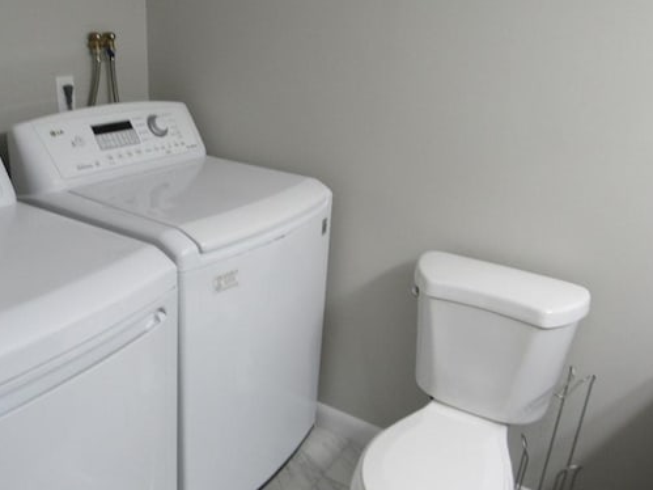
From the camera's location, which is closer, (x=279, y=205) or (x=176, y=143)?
(x=279, y=205)

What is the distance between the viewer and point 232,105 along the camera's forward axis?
2.00m

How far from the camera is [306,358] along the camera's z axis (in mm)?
1889

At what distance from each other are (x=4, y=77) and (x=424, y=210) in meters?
1.21

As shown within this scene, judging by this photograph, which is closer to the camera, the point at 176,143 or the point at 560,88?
the point at 560,88

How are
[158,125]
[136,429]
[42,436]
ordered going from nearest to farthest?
[42,436]
[136,429]
[158,125]

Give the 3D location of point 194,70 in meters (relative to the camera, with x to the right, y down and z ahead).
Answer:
(-0.43, -0.57, 2.02)

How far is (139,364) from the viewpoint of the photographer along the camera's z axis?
1.21 metres

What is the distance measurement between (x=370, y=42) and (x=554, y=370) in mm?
996

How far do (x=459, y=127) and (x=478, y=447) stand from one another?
821mm

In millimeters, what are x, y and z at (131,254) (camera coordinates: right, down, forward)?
(-384, 19, 1210)

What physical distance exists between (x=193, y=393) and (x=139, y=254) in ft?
1.34

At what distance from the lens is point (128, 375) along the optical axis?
3.88ft

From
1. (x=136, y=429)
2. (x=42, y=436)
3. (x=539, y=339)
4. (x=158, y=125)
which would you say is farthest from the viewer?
(x=158, y=125)

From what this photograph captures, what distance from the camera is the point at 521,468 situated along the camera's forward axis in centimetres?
184

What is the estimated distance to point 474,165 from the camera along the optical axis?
1.68 meters

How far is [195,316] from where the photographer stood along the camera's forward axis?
1.37m

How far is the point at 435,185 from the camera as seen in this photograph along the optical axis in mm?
1752

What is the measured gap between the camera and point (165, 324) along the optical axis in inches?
49.9

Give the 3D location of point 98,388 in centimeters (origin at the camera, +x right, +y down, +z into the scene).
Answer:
(-41, 26, 111)

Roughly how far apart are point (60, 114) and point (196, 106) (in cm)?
52

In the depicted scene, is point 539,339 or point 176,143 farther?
point 176,143

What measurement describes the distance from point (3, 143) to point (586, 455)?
6.06ft
